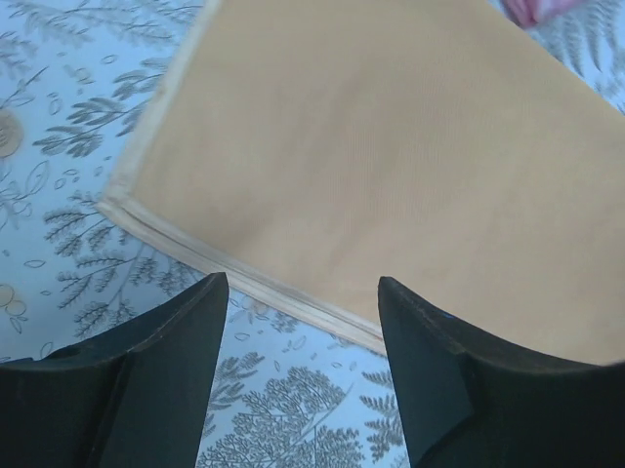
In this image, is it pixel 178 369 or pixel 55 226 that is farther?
pixel 55 226

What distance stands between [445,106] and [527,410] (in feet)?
0.836

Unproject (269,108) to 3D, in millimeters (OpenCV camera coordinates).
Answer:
(-22, -80, 238)

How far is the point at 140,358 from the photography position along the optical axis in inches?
2.90

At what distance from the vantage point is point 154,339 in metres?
0.083

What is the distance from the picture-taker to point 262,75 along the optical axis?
0.235m

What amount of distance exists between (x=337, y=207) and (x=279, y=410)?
0.468ft

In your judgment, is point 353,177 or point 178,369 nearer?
point 178,369

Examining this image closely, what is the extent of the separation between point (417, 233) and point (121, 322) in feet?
0.661

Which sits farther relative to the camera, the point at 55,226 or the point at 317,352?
the point at 317,352

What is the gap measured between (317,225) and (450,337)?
0.564 feet

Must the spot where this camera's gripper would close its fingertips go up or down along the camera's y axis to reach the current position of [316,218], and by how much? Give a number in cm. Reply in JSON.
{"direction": "up", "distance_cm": 3.0}

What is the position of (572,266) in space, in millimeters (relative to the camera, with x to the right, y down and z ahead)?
(219, 24, 310)

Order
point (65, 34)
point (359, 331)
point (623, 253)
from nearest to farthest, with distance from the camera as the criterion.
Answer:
1. point (65, 34)
2. point (359, 331)
3. point (623, 253)

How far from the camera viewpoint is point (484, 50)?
0.894ft

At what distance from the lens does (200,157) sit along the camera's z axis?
0.230 meters

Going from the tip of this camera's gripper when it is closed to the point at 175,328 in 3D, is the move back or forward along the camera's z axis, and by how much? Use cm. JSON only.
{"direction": "back", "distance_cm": 5.7}

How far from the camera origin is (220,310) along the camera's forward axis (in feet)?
0.467

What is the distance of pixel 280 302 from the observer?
251 mm

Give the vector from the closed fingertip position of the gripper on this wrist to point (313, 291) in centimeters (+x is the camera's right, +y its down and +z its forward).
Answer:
(0.7, 1.8, 10.6)

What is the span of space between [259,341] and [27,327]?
133 mm

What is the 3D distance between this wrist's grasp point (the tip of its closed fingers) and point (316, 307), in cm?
11.2

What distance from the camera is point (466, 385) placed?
70mm

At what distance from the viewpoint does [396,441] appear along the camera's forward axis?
11.14 inches

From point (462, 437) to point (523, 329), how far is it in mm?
276

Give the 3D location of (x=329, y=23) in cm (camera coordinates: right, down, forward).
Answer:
(1.6, -13.6, 24.3)

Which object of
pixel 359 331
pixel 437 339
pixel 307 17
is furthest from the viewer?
pixel 359 331
